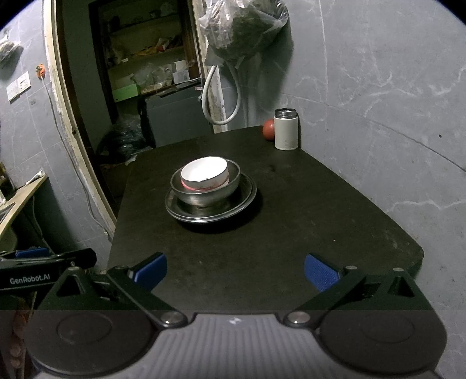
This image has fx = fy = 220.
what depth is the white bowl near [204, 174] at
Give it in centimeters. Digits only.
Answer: 37
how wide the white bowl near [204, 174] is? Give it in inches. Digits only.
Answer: 3
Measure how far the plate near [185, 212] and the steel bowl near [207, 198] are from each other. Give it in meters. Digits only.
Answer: 0.05
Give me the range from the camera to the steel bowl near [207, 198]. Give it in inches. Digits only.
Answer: 14
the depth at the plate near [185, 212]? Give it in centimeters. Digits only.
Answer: 36
